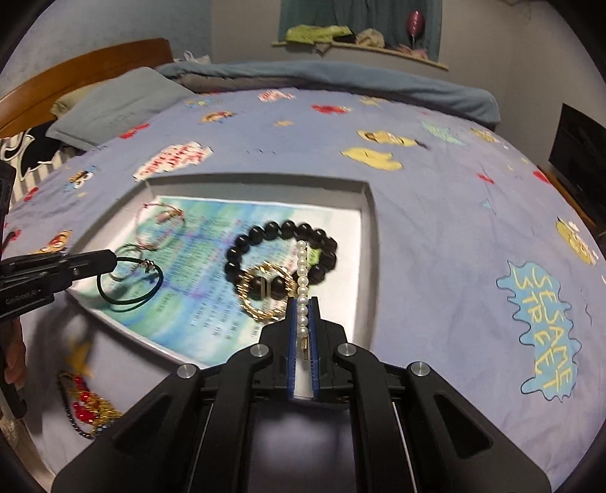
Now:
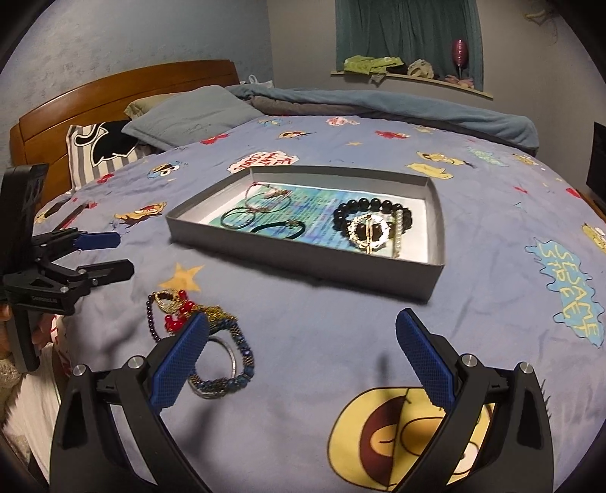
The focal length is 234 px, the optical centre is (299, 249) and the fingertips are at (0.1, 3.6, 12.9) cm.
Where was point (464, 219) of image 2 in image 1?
[415, 243]
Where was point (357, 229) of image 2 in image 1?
[251, 286]
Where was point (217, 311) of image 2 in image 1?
[109, 407]
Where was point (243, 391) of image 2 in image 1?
out of view
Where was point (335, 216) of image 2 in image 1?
[228, 259]
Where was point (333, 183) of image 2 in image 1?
[240, 194]
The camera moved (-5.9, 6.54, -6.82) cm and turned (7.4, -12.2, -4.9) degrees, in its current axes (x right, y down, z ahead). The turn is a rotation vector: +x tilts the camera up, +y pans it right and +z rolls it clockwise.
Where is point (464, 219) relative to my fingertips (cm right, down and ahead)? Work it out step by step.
In image 1: (415, 243)
Lens distortion: too large to triangulate
Depth ≈ 23.8 cm
Right of the camera ≈ 20.6 cm
Down from the camera ≈ -3.7 cm
Offset = (right, down, depth) − fingertips = (20.6, -3.7, 23.8) − (0.1, 3.6, 12.9) = (20.5, -7.3, 10.9) cm
If I closed now, would that point be between the fingertips? no
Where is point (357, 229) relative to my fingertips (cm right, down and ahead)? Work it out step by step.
In image 1: (251, 286)
Lens distortion: small
Corrected for the turn = (251, 286) rotated by (-7.4, 12.2, 4.9) degrees = (297, 314)
Shift in y = 314 − 229 = 85 px
Pixels from centre = 314 − 249 = 65 px
Depth = (focal length × move down − pixels from centre × move ahead) / shift = (234 × 6.54 − 65 × (-6.82)) / 85 = (1530.36 − (-443.3)) / 85 = 1973.66 / 85 = 23.2 cm
Right of the camera ≈ 5.9 cm
Down from the camera ≈ -2.0 cm
Offset = (right, down, depth) − fingertips = (5.9, -2.0, 23.2) − (0.1, 3.6, 12.9) = (5.8, -5.6, 10.3) cm
If I closed now, would that point be between the fingertips? no
